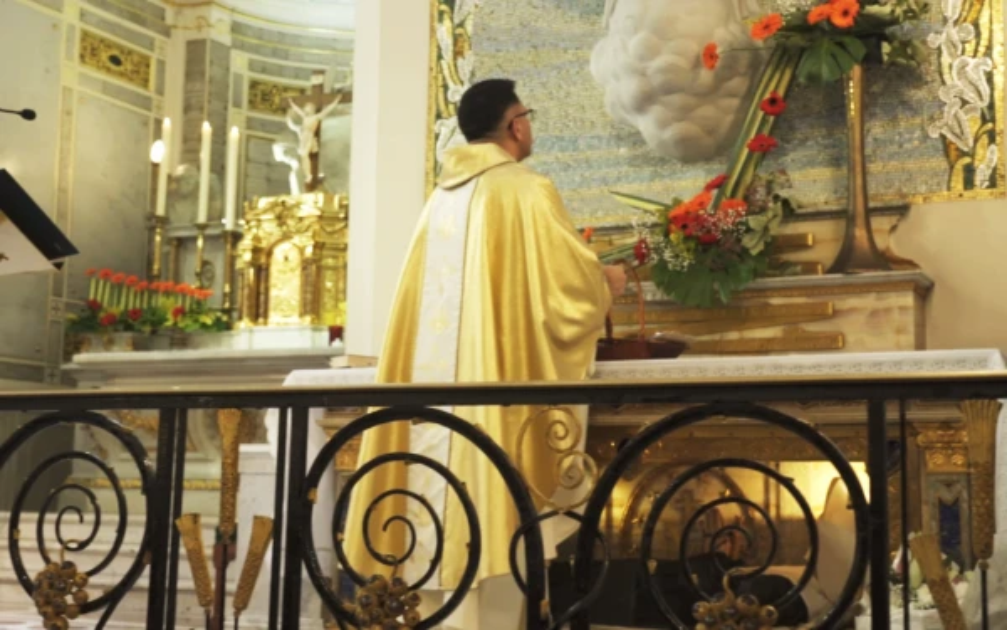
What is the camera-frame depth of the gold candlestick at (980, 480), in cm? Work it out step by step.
Edges: (980, 399), (980, 562)
Real span across the view ≈ 31.9 cm
Span in the image = 562 - 399 = 163 px
Focal length ≈ 1460 px
Distance = focal length × real span / span in the image = 1460 × 31.9 / 163 = 285.7 cm
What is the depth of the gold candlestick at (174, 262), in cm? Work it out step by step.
Edges: (176, 237), (174, 281)
Real span across the view ≈ 32.0 cm
Span in the image = √((176 - 174)² + (281 - 237)²) = 44 px
Distance = focal length × real span / span in the image = 1460 × 32.0 / 44 = 1061.8 cm
